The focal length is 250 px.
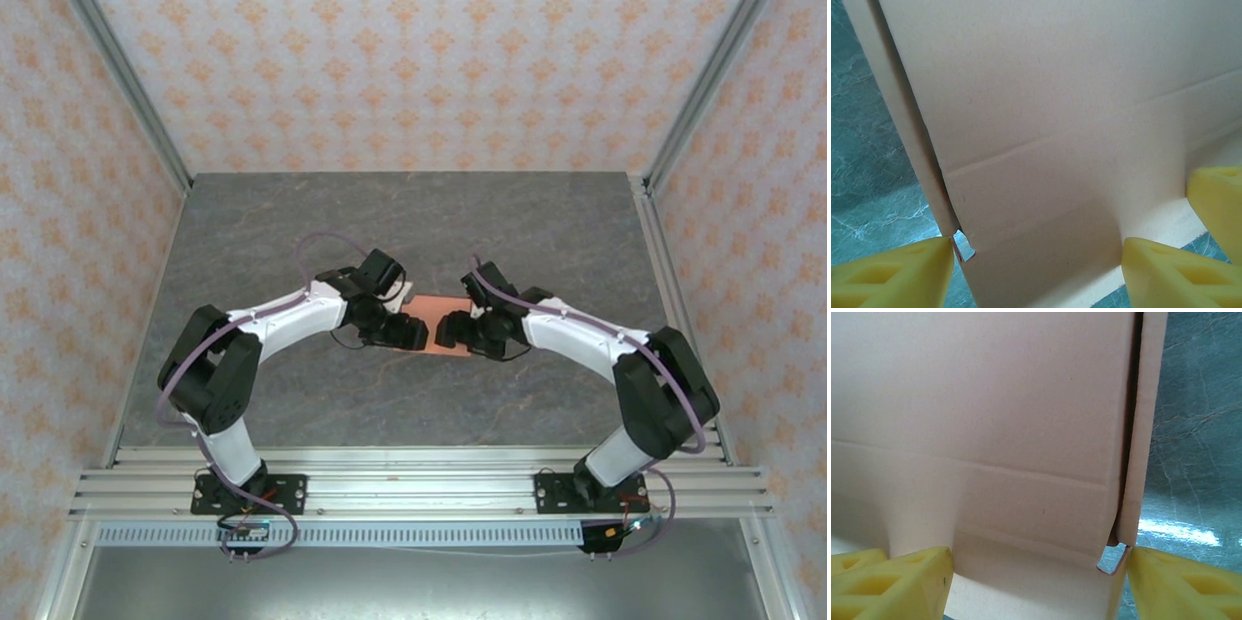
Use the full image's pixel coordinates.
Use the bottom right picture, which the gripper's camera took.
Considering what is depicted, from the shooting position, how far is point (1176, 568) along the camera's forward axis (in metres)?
0.07

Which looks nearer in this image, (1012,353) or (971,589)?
(1012,353)

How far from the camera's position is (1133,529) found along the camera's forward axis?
8.9cm

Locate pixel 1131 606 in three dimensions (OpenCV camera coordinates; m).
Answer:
(0.051, 0.079, 0.139)

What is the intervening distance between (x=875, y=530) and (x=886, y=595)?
0.204ft

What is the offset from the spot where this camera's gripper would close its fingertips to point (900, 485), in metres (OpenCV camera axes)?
(-0.055, -0.027, 0.005)

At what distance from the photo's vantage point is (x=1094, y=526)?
0.08 metres

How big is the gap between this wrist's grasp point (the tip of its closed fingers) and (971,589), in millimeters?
30

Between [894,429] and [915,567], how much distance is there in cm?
5.2

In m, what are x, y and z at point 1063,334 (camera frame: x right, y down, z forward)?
(0.007, -0.036, 0.069)

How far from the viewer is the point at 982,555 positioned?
0.09m

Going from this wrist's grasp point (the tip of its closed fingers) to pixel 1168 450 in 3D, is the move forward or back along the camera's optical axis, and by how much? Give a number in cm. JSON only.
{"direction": "forward", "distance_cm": 1.9}

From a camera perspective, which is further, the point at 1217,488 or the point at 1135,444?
the point at 1217,488

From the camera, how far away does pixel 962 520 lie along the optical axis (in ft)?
0.30

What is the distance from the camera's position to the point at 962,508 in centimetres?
9.0

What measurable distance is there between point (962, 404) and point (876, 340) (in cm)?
4.3

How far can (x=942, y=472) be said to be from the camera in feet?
0.30

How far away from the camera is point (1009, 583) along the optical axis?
9.0cm

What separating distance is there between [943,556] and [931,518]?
0.057ft

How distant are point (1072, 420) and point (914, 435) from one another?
2.31 inches

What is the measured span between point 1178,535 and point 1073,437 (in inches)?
3.33

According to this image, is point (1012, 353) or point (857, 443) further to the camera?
point (857, 443)

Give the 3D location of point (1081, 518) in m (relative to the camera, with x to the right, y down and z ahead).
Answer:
(0.013, 0.017, 0.077)

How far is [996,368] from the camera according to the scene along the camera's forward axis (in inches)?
3.02

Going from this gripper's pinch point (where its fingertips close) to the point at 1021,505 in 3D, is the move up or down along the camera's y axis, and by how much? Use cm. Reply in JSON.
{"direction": "up", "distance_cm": 2.1}
